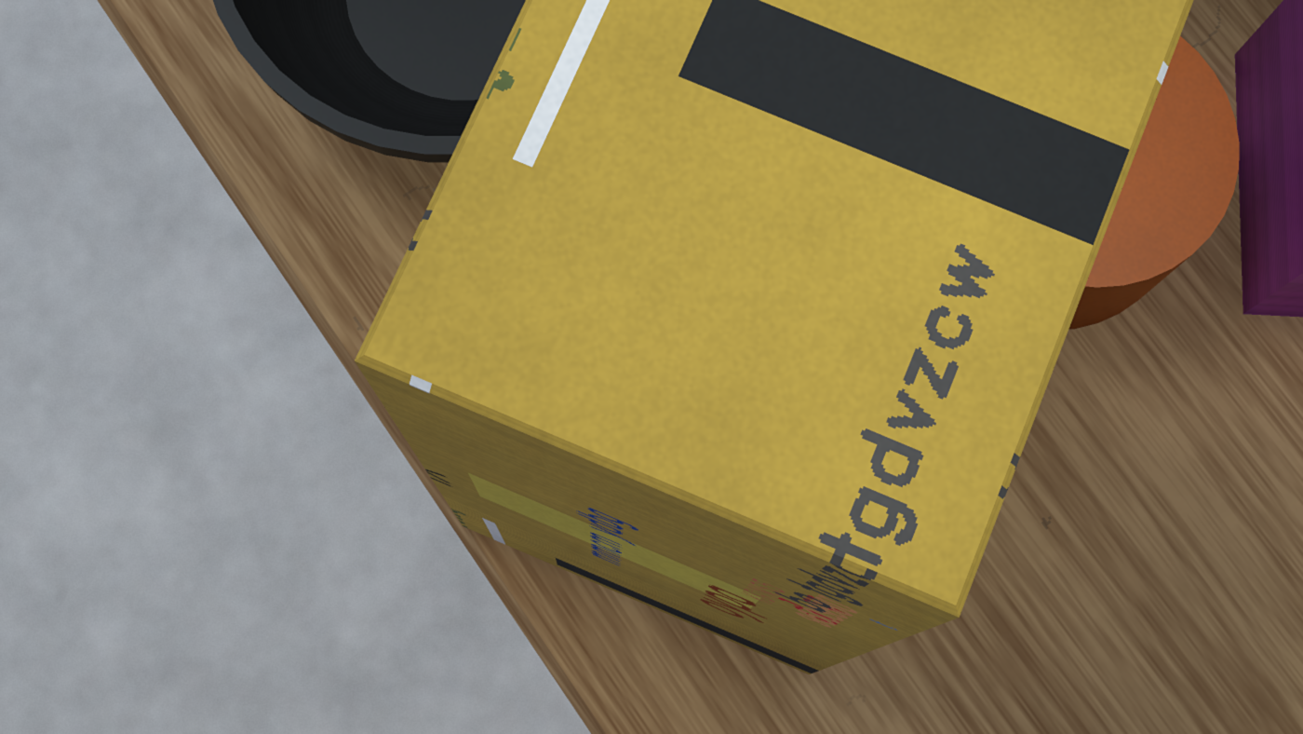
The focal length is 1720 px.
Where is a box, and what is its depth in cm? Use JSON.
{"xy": [764, 293], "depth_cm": 16.7}
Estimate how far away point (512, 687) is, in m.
1.041
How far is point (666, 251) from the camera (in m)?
0.167
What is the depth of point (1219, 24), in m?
0.310
